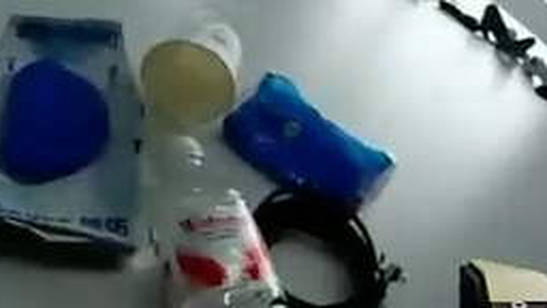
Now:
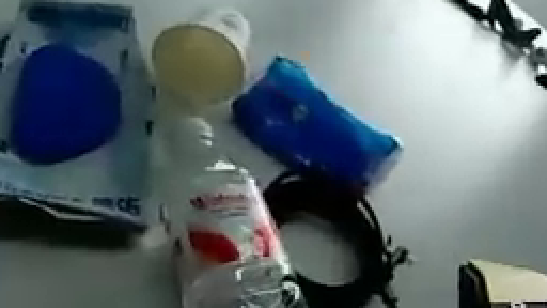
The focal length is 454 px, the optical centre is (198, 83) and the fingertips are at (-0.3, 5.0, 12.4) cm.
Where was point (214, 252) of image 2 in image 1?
[202, 276]
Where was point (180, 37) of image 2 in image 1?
[170, 53]
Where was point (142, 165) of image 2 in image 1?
[130, 185]
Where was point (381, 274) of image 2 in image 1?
[374, 292]
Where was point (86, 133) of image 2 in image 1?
[74, 152]
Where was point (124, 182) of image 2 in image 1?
[113, 202]
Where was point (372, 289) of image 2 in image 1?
out of view
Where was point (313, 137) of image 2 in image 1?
[304, 154]
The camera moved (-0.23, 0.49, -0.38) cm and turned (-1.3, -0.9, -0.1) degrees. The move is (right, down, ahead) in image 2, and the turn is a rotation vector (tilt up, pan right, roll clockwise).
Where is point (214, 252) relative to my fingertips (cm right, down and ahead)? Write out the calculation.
In image 1: (202, 276)
Lens distortion: too large to triangulate
Estimated depth ≈ 20.7 cm
Right of the camera ≈ 0.7 cm
Down from the camera ≈ 8.1 cm
Offset = (right, down, depth) − fingertips = (0.7, 8.1, 20.7) − (-0.3, 5.0, 12.4) = (1.0, 3.1, 8.3) cm
Would closing now pinch that exact spot? no
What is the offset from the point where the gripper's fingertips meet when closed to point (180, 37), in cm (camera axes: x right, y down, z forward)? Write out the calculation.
In image 1: (170, 53)
Lens distortion: small
Corrected for the turn = (170, 53) rotated by (1.3, 0.9, 0.1) degrees = (177, 43)
Disparity in y = 43 − 37 = 6 px, too small to triangulate
Estimated depth ≈ 34.9 cm
Right of the camera = (x − centre x) × depth / focal length = (180 − 198) × 34.9 / 454 = -1.4 cm
Down from the camera = (y − centre y) × depth / focal length = (37 − 83) × 34.9 / 454 = -3.5 cm
Offset = (right, down, depth) − fingertips = (-1.4, -3.5, 34.9) − (-0.3, 5.0, 12.4) = (-1.1, -8.5, 22.5) cm
Would closing now pinch that exact spot? no
